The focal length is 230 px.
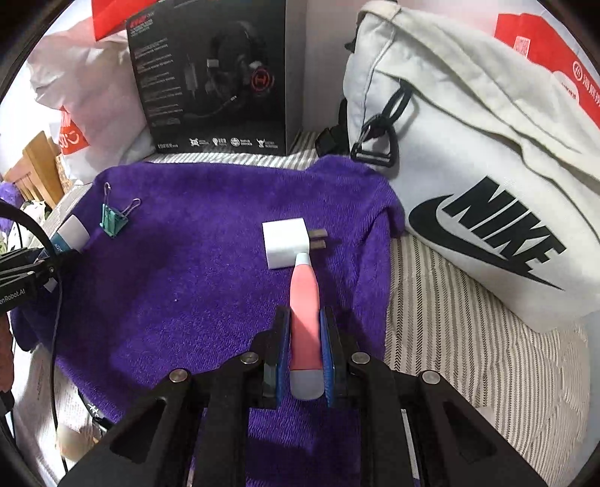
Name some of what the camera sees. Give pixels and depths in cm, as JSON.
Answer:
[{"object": "pink tube", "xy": [305, 311], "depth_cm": 12.0}, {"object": "charger", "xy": [285, 244], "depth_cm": 14.6}]

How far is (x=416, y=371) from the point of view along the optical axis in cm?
12.5

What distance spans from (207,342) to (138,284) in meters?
0.082

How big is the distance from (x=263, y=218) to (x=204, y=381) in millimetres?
143

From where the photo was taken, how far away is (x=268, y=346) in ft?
0.262

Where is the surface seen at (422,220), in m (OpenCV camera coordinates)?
(0.088, -0.026, 0.157)

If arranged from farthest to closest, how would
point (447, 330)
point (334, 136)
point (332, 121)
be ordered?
point (332, 121)
point (334, 136)
point (447, 330)

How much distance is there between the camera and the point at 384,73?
0.113 metres

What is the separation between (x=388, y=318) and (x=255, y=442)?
4.59 inches

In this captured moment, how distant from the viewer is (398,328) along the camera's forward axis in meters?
0.144

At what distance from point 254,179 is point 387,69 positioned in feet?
0.454

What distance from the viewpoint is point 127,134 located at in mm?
226

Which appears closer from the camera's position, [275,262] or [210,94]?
[275,262]

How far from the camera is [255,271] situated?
0.162 m

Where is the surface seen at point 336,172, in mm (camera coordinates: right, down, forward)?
(25, -68, 179)

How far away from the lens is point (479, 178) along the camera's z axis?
0.349 feet

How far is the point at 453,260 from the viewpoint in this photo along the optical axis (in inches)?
6.35

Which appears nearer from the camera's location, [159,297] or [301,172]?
[159,297]
